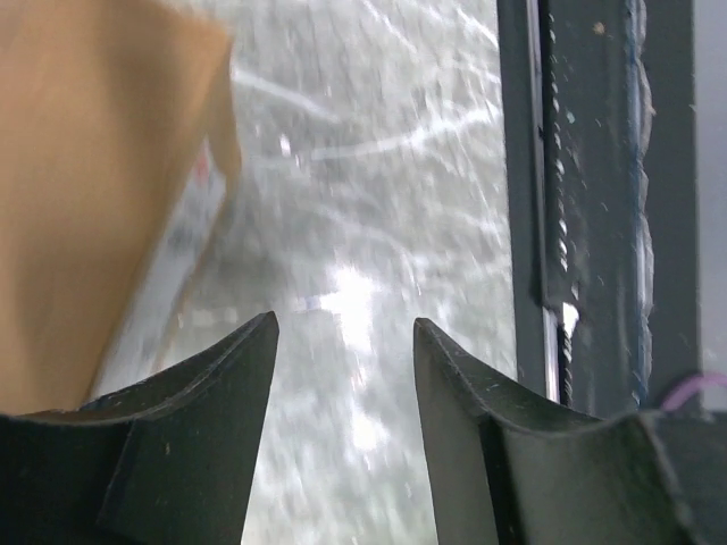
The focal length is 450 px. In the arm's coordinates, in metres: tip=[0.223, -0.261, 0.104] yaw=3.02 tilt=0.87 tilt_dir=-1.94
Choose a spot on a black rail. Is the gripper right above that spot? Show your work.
Black rail: pixel (579, 172)
Where the gripper would land: (303, 298)
Gap right in the image ≈ 0.181 m
Gap up in the image ≈ 0.080 m
Image right, in the arm's axes = (cos(yaw), sin(yaw)) = (cos(3.02), sin(3.02)) = (-0.993, 0.121)
Image up, in the arm's axes = (-sin(yaw), cos(yaw)) = (-0.121, -0.993)
Move = gap right * image right + gap up * image up = 0.181 * (-0.993, 0.121) + 0.080 * (-0.121, -0.993) = (-0.189, -0.058) m
Target = tip + move = (0.223, -0.261) + (-0.189, -0.058) = (0.034, -0.319) m
Distance to move = sqrt((-0.189)^2 + (-0.058)^2) = 0.198 m
Lined up (within 0.02 m)? 0.198 >= 0.02, so no
